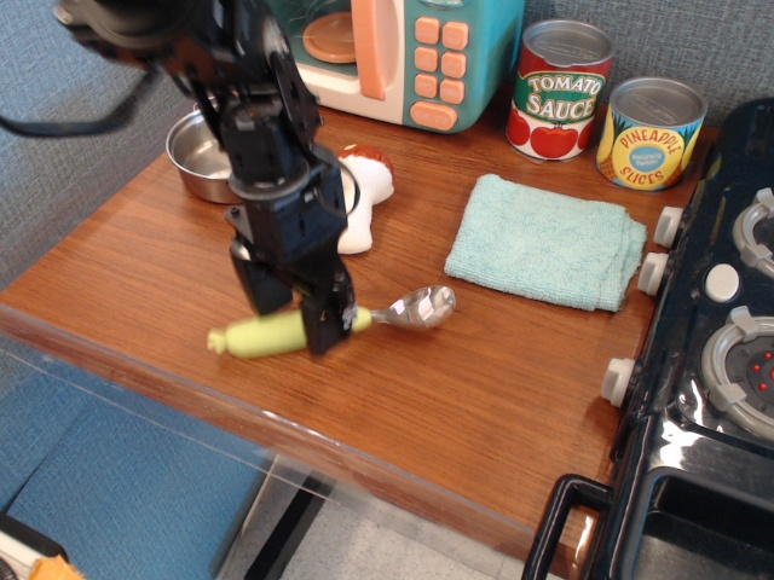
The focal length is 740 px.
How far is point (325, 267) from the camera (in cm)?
37.6
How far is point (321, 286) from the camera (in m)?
0.382
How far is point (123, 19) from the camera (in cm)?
25.1
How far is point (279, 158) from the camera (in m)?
0.355
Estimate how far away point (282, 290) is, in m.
0.452
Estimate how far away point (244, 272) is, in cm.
42.8
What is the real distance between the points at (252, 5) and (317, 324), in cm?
16.0
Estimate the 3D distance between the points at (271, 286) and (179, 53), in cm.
17.9
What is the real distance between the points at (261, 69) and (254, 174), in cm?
5.7
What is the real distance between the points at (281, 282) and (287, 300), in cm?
1.5
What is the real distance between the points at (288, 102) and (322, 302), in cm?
10.4
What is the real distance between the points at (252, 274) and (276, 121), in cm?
11.4
